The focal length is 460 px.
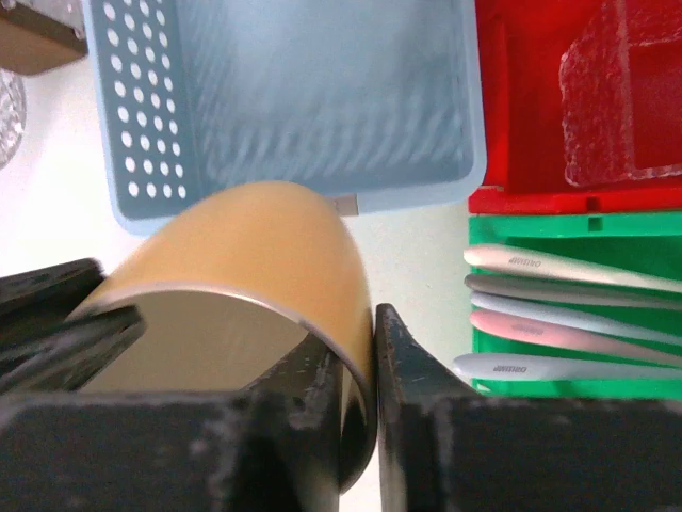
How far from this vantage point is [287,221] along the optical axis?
0.129 m

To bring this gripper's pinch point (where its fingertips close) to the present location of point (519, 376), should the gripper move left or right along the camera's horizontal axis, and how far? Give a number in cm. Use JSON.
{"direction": "right", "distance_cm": 9.4}

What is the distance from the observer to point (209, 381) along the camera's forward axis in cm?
15.0

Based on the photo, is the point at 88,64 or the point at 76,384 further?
the point at 88,64

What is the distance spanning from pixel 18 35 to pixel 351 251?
0.308m

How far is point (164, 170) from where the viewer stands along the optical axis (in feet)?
1.010

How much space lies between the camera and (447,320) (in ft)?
1.016

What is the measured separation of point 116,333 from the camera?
0.336 ft

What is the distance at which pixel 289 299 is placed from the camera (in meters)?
0.097

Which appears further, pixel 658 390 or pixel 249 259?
pixel 658 390

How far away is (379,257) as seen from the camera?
317 mm

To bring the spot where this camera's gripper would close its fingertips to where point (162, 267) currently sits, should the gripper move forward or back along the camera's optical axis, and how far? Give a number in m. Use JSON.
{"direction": "back", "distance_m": 0.049}

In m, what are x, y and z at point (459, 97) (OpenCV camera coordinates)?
(0.074, -0.098, 0.280)

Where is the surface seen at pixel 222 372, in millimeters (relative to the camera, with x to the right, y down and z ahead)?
(-39, 38, 152)

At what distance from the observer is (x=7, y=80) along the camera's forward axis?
0.376m

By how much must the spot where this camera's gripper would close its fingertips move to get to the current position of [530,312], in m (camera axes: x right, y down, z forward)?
(0.096, 0.012, 0.092)

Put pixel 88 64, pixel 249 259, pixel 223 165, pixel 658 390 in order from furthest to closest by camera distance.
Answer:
pixel 88 64
pixel 223 165
pixel 658 390
pixel 249 259

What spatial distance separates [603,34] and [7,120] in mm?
427

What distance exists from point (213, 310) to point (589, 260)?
8.86 inches

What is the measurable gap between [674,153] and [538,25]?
11.1 centimetres

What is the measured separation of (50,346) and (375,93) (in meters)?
0.263

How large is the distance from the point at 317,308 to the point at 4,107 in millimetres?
407

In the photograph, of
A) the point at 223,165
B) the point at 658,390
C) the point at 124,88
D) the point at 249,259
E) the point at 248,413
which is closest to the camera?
the point at 248,413

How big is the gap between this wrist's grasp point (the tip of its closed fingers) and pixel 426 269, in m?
0.169

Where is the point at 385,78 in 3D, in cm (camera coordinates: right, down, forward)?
(2.9, -11.7, 30.2)

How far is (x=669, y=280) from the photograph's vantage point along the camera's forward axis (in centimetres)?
25.0

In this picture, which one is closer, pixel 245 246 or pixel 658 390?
pixel 245 246
